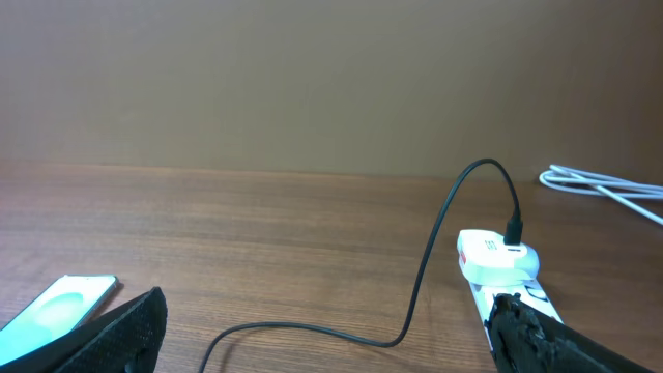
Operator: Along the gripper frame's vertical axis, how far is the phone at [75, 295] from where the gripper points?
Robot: Down: 17.5 centimetres.
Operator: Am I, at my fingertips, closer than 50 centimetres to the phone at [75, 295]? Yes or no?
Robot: Yes.
